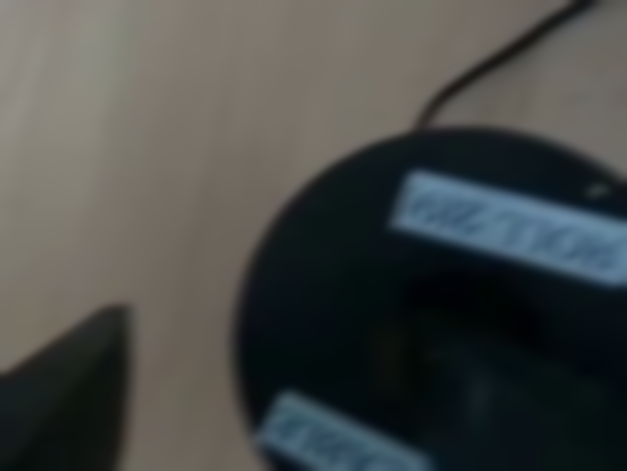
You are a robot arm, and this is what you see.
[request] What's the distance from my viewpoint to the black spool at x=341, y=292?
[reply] 10.5 cm
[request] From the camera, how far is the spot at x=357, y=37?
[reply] 14.1 cm
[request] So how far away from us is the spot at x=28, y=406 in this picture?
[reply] 6.8 cm
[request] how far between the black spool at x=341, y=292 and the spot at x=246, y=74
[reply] 6.0 cm
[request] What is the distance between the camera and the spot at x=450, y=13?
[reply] 14.0 cm
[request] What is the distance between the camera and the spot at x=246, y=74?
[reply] 14.3 cm
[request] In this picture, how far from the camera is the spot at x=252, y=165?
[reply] 14.2 cm
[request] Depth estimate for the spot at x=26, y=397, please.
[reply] 7.0 cm
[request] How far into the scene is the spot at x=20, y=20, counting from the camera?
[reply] 15.1 cm
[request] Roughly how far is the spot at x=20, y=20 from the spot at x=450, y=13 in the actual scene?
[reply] 9.6 cm
